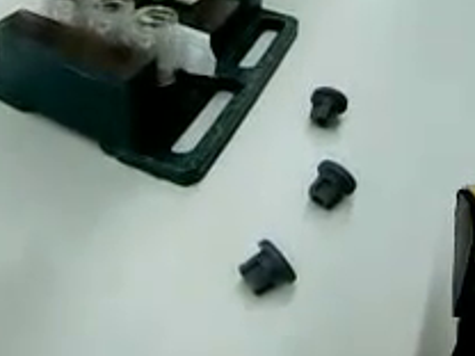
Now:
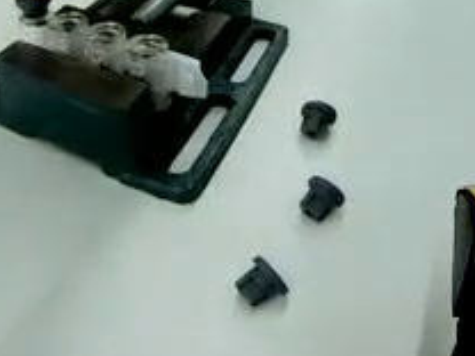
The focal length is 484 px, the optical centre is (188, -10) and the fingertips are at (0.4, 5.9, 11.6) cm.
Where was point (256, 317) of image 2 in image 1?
[260, 304]
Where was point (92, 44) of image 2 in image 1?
[98, 13]
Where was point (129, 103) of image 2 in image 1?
[133, 75]
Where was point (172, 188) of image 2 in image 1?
[174, 168]
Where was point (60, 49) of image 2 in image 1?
[65, 19]
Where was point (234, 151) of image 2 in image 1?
[240, 134]
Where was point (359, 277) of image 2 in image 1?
[367, 266]
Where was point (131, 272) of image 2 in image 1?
[131, 252]
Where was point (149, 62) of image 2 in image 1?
[157, 33]
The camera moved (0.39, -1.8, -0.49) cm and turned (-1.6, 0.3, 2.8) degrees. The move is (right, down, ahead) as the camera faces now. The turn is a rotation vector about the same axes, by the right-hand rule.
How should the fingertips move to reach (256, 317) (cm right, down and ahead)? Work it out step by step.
In image 1: (260, 304)
Lens distortion: too large to triangulate
Depth by eye ~ 14.5 cm
Right of the camera ~ 2.4 cm
Down from the camera ~ 11.9 cm
Offset = (right, down, depth) - fingertips = (2.4, 11.9, 14.5) - (0.4, 5.9, 11.6) = (2.0, 6.0, 2.9) cm
Is that point where the fingertips would close? no
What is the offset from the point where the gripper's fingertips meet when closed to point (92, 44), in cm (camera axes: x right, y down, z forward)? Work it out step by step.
In image 1: (98, 13)
Lens distortion: small
With the camera's turn undone = (98, 13) rotated by (1.6, -0.3, -2.8) degrees = (96, 4)
Parallax in y = 4 - 44 = -40 px
Pixels from centre = 4 - (-10) = 14 px
Depth = (focal length * move down - pixels from centre * move ahead) / parallax = (484 * (-1.8) - 14 * (-0.49)) / (-40) = (-871.2 - (-6.86)) / (-40) = -864.34 / (-40) = 21.6 cm
Right of the camera = (x - centre x) * depth / focal length = (92 - 188) * 21.6 / 484 = -4.3 cm
Down from the camera = (y - centre y) * depth / focal length = (44 - (-10)) * 21.6 / 484 = 2.4 cm
Offset = (right, down, depth) - fingertips = (-4.3, 2.4, 21.6) - (0.4, 5.9, 11.6) = (-4.7, -3.5, 10.0) cm
Is that point where the fingertips would close? no
